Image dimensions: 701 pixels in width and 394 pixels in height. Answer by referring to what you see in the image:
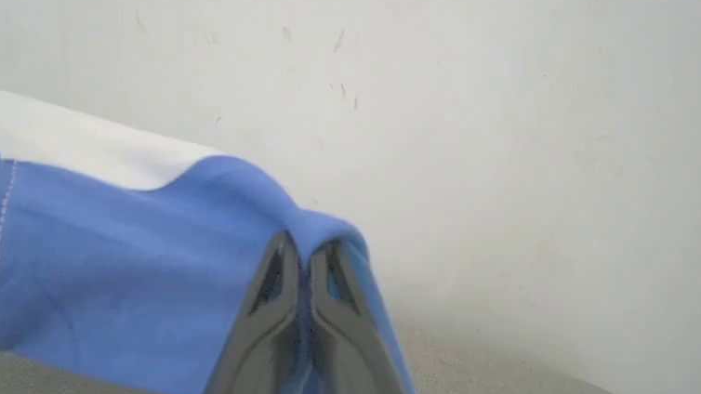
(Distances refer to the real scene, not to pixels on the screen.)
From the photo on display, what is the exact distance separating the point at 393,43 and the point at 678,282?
42.8 cm

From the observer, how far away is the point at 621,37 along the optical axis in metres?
0.451

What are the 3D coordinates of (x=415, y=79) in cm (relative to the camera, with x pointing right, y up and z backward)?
(7.0, 13.1, -51.9)

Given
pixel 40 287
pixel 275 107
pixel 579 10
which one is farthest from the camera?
pixel 275 107

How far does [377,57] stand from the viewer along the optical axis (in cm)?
51.6

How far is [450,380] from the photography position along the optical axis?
459 mm

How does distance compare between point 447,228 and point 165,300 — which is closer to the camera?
point 165,300

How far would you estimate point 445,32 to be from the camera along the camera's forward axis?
0.486 metres

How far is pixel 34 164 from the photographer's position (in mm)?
103

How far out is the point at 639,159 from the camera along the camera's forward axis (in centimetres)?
50.3

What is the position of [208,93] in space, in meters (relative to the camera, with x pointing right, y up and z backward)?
(-0.190, 0.137, -0.593)

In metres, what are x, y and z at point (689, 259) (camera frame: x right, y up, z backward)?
(0.378, -0.070, -0.544)

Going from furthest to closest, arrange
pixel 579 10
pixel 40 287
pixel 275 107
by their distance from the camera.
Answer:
pixel 275 107 > pixel 579 10 > pixel 40 287

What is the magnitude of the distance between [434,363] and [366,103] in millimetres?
294

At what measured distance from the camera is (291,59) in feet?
1.777

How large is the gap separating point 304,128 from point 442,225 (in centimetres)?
21.5

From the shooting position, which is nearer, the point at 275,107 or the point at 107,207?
the point at 107,207

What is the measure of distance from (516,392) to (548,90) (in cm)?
30.6

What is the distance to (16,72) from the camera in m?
0.659

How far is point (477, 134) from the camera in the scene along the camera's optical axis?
53.3 centimetres

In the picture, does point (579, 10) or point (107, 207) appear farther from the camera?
point (579, 10)

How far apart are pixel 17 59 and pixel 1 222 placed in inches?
28.84

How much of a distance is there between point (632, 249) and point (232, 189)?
0.573 m
